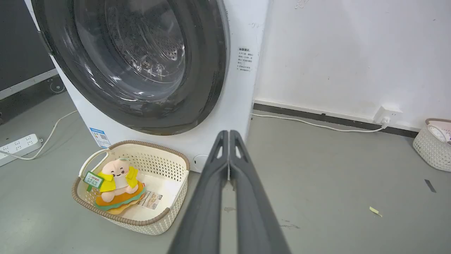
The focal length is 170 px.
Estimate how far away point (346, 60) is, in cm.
76.0
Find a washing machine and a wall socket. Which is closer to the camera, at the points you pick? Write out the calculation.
Washing machine: at (155, 58), depth ≈ 48.7 cm
Wall socket: at (390, 112), depth ≈ 81.9 cm
Comparison: 48.7 < 81.9
Closer: washing machine
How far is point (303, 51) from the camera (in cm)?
78.3
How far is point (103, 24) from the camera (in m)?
0.458
